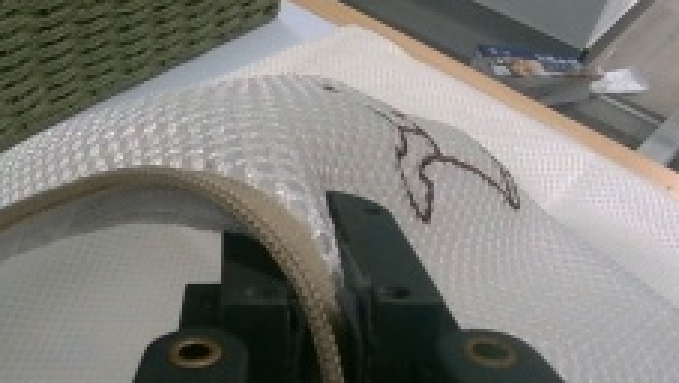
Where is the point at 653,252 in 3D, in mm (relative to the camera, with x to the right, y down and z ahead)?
(159, 32, 357)

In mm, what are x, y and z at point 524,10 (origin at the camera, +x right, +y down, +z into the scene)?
(446, -442, 1683)

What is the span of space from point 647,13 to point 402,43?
1.714 metres

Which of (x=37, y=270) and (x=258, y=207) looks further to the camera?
(x=37, y=270)

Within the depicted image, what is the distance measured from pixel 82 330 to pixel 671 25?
2032mm

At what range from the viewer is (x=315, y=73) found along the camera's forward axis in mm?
429

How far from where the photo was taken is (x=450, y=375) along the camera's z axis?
0.069 m

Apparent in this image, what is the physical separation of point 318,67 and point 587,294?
0.758 ft

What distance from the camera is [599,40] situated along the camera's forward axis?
5.571 feet

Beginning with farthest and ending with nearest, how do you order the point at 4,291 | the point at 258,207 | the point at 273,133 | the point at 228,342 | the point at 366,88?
the point at 366,88 → the point at 4,291 → the point at 273,133 → the point at 258,207 → the point at 228,342

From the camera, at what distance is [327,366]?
83 millimetres

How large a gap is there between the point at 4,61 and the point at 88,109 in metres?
0.068

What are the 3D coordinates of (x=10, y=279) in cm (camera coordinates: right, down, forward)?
(-13.6, 3.6, 25.2)

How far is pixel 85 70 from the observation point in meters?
0.360

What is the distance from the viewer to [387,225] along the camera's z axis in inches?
3.98

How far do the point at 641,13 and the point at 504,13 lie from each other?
47.4 centimetres

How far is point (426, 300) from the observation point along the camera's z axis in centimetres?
7.9

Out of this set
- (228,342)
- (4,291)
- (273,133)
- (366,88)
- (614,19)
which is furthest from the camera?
(614,19)

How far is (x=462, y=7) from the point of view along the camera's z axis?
1764 mm

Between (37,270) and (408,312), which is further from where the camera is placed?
(37,270)

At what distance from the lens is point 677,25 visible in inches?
76.77

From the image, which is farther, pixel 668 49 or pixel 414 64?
pixel 668 49

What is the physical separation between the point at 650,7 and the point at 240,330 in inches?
85.77
